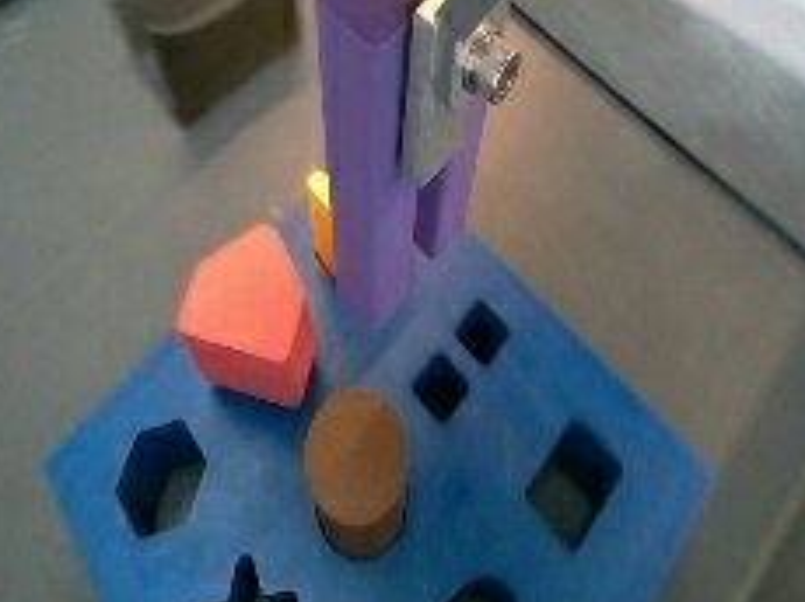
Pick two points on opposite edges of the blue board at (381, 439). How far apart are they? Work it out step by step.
Actual span ≈ 29.6 cm
Edge pixels: (71, 439), (677, 439)
Apparent span = 677 - 71 = 606 px
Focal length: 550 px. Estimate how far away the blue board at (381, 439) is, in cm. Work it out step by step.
Distance = focal length · actual span / apparent span = 550 · 29.6 / 606 = 26.9 cm
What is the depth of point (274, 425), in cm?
27.2
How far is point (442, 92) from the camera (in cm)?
12.1
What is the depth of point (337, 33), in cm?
12.2
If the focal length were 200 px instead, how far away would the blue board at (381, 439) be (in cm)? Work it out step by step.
Distance = focal length · actual span / apparent span = 200 · 29.6 / 606 = 9.8 cm
